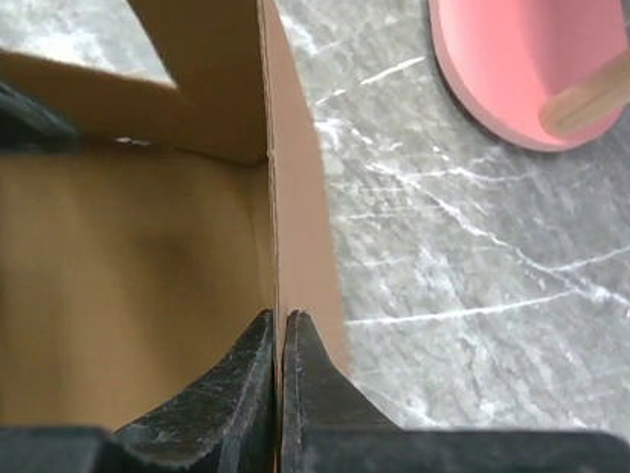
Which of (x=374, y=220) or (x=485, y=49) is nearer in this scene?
(x=374, y=220)

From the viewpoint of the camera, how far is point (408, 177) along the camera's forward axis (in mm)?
445

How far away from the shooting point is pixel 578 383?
1.481ft

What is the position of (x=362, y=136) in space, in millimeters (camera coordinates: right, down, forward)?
(34, -73, 441)

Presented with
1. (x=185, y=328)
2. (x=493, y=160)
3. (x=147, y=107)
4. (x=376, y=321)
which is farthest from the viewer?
(x=493, y=160)

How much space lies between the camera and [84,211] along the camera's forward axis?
33.6cm

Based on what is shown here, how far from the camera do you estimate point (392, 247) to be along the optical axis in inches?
16.82

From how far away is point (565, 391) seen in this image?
1.465 ft

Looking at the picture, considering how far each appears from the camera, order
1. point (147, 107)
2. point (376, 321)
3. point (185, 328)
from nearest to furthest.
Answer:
1. point (147, 107)
2. point (185, 328)
3. point (376, 321)

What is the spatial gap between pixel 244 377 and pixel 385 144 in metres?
0.364

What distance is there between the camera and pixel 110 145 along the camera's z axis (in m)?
0.349

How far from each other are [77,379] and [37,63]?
16.1 cm

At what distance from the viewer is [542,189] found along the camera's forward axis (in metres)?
0.482

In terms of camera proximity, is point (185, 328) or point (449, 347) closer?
point (185, 328)

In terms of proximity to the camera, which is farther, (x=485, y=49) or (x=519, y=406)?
(x=485, y=49)

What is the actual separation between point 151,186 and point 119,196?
0.064 feet

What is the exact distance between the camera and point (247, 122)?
32.9 cm

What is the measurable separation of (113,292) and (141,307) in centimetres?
1.7

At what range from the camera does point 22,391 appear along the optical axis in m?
0.305

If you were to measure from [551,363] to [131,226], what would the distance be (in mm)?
317

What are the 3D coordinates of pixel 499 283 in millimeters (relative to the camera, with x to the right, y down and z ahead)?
(138, 35, 450)

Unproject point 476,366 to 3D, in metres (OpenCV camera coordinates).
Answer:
(0.115, 0.093, 0.427)

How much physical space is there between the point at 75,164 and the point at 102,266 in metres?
0.061
